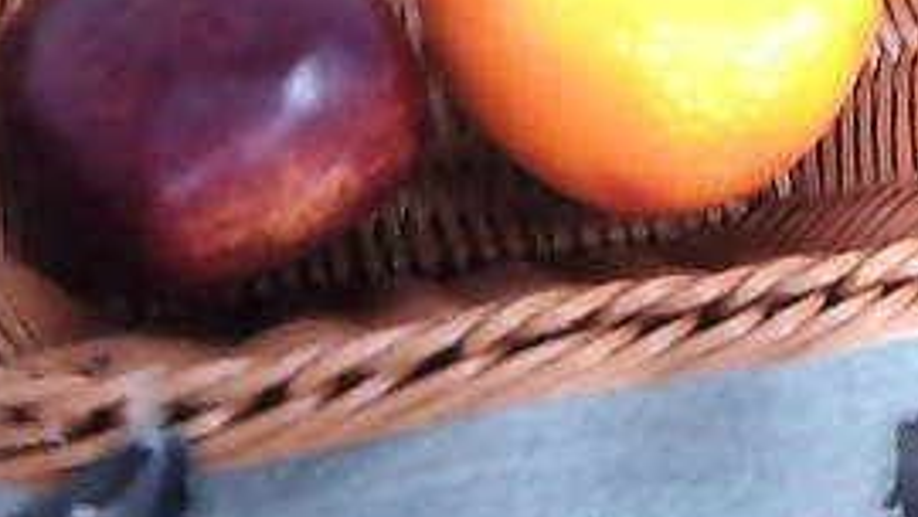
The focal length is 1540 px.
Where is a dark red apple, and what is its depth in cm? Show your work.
Pixel: (209, 90)
Endpoints: (7, 188), (381, 1)
Size in the image = sqrt((381 - 7)^2 + (188 - 1)^2) = 418 px
Actual size: about 6.3 cm
Distance = focal length * actual size / size in the image = 1540 * 6.3 / 418 = 23.2 cm
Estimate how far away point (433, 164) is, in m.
0.29
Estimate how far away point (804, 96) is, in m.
0.24
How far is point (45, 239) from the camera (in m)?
0.24
